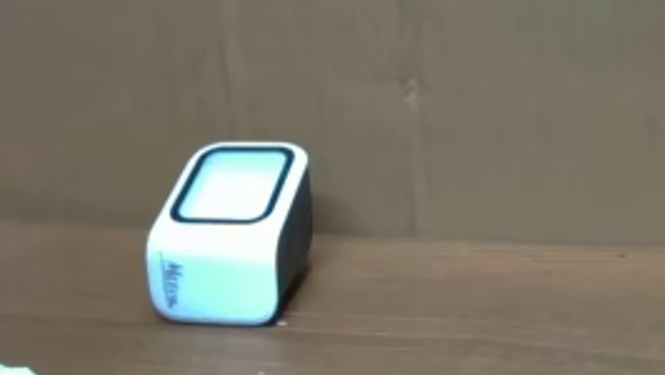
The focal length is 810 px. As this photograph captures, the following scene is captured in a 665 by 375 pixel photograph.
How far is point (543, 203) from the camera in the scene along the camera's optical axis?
606mm

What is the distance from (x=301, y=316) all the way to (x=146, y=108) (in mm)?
254

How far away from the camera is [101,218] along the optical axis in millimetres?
751

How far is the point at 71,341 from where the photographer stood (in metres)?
0.538

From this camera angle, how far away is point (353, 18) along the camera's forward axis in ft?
2.010

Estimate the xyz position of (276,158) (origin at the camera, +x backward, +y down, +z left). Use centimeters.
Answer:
(-58.2, -1.9, 3.7)

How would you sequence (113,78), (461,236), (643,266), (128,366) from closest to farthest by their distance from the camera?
(128,366)
(643,266)
(461,236)
(113,78)

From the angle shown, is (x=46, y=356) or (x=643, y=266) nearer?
(x=46, y=356)

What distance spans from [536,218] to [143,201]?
13.38 inches

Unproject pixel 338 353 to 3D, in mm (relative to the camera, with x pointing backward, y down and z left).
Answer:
(-488, 101, -4)

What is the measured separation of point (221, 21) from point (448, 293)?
0.276 m

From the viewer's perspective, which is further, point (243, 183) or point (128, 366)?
point (243, 183)

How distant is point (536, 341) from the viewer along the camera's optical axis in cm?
47.5

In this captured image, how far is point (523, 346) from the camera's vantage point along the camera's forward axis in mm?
474

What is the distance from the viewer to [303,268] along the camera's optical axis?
609 millimetres

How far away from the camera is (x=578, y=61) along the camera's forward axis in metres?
0.565

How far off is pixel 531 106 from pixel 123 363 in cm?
33.0

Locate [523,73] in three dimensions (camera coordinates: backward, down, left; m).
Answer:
(-0.581, -0.081, -0.138)

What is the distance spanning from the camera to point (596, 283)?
21.23 inches

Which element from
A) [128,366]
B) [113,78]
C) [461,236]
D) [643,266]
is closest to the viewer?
[128,366]

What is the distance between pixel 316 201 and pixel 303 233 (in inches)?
3.56

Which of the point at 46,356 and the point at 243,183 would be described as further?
the point at 243,183

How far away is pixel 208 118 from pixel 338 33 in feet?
0.441
